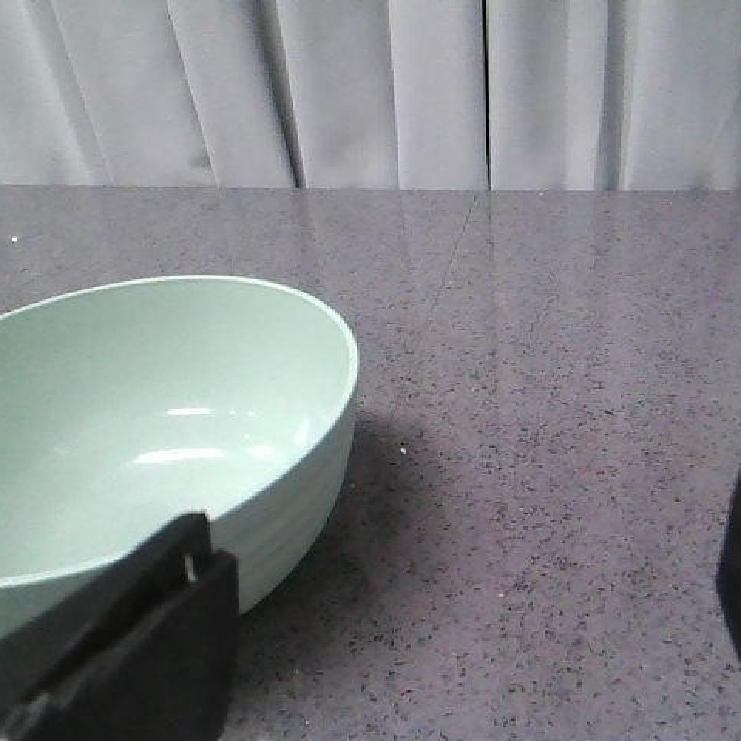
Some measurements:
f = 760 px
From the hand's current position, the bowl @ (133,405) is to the left.
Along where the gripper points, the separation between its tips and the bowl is ten inches.
